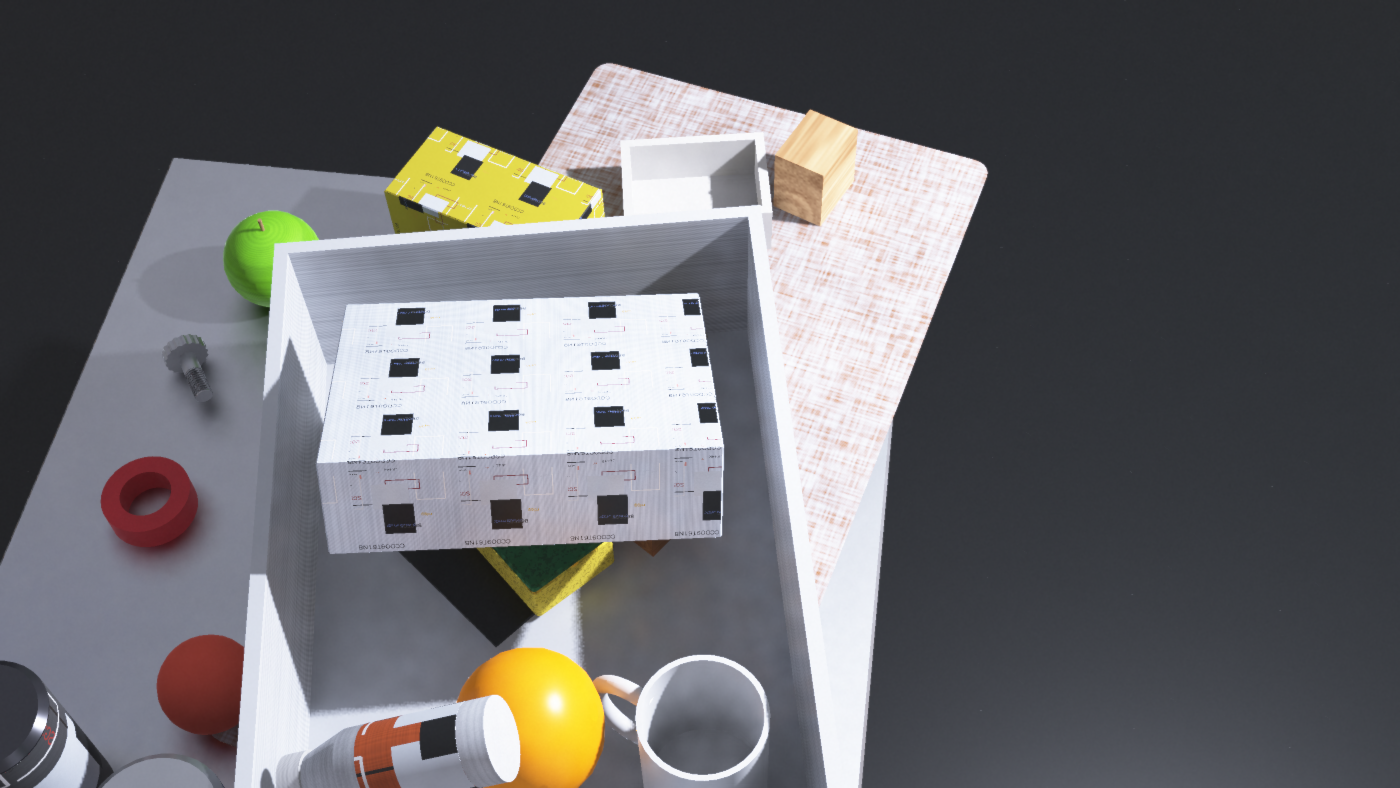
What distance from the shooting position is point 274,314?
98.6cm

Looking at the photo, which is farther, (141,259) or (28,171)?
(28,171)

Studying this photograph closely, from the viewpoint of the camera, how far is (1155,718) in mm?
1709

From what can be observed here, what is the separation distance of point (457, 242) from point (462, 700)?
298 mm

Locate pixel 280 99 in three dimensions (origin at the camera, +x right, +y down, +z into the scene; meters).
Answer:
(-0.567, -0.398, 2.238)

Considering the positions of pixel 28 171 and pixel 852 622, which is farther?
pixel 28 171

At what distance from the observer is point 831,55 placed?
2.267 meters

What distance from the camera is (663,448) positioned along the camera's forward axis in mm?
858

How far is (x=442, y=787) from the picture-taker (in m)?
0.809

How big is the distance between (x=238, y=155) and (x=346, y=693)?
1363 millimetres

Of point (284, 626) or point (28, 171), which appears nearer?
point (284, 626)

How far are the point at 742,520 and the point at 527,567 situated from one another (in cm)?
14.4

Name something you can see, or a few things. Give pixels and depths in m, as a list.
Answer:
- block (815, 167): 1.134 m
- box (520, 424): 0.875 m

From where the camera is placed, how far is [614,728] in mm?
929

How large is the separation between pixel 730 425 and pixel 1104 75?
135.1 cm

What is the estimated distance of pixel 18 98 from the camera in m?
2.248

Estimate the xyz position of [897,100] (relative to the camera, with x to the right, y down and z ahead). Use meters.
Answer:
(0.264, -0.393, 2.216)

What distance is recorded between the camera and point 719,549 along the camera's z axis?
40.30 inches
